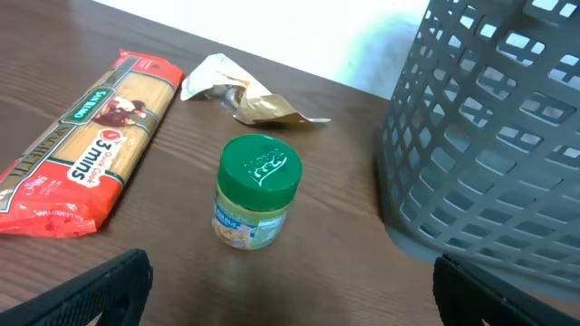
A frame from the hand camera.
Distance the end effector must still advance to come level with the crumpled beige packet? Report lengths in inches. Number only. 13.3
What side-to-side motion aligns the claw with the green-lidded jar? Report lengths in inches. left: 0.9
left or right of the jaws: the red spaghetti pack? left
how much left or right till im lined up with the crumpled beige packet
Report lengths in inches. left: 2.8
